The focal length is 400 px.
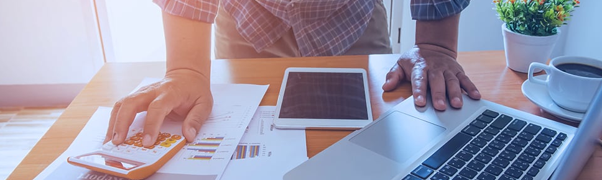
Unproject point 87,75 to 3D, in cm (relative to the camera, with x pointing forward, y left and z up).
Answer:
(222, 117, 8)

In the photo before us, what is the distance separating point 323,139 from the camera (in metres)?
0.56

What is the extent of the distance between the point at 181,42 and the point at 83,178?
1.07 ft

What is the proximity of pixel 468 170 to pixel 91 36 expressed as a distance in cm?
216

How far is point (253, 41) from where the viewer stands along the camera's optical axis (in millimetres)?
995

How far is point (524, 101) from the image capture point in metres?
0.67

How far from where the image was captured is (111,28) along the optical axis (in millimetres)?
2168

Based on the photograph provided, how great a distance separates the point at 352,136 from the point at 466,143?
0.14m

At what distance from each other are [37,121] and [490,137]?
2222 mm

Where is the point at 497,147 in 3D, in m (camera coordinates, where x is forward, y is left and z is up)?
(0.48, -0.23, -0.07)

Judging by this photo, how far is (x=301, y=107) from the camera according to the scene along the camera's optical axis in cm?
65

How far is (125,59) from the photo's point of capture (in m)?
2.26

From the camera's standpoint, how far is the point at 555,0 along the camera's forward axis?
2.33 feet

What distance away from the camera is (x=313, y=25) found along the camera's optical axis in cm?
97

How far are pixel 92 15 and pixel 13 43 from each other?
432mm

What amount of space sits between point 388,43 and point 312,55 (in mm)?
244

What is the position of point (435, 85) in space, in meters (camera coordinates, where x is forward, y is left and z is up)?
(0.66, -0.22, 0.01)

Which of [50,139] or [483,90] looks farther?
[483,90]

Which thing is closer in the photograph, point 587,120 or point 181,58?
point 587,120

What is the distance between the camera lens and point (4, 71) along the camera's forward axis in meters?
2.16

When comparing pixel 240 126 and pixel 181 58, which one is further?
pixel 181 58

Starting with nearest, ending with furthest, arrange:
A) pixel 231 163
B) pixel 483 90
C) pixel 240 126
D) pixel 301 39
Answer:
pixel 231 163
pixel 240 126
pixel 483 90
pixel 301 39

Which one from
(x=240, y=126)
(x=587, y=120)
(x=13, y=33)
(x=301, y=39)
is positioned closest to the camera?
(x=587, y=120)
